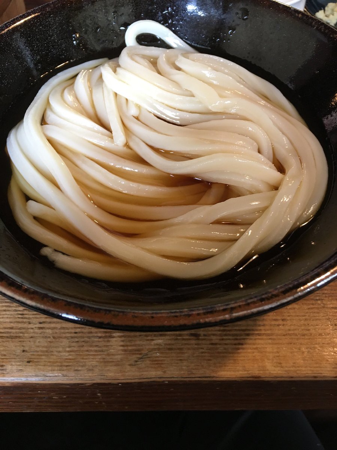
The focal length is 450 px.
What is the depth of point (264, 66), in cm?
26.6
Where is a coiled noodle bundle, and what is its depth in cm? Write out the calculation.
Pixel: (162, 165)
Edge pixels: (14, 170), (324, 161)
Apparent size = √((324 - 14)² + (170 - 161)²) = 310 px
Physical size ≈ 15.0 cm
Depth = focal length × physical size / apparent size = 450 × 15.0 / 310 = 21.8 cm
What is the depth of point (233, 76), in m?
0.242
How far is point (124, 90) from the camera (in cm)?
23.6
